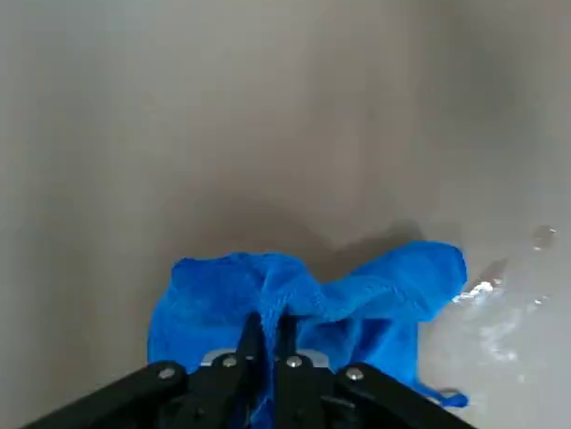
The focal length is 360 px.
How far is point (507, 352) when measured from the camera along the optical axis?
267 mm

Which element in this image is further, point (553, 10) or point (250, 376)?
point (553, 10)

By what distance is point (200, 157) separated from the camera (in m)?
0.23

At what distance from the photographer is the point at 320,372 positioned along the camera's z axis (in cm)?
10.5

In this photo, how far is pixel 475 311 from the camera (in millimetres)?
260

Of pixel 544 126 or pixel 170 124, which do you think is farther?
pixel 544 126

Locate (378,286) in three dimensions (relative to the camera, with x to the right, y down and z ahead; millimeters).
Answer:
(42, 33, 164)

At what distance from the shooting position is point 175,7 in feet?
0.71

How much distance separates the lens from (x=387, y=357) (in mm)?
186

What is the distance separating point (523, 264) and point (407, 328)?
0.13 m

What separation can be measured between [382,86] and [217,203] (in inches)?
5.22

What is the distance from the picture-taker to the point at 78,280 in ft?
0.73

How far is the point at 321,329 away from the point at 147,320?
130mm

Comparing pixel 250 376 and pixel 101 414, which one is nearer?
pixel 101 414

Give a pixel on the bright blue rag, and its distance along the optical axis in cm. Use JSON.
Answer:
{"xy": [309, 300], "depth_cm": 13.7}

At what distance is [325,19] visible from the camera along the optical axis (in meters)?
0.23

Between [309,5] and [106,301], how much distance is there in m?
0.23

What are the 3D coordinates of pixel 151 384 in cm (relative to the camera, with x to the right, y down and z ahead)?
(-3.6, 4.6, 9.9)
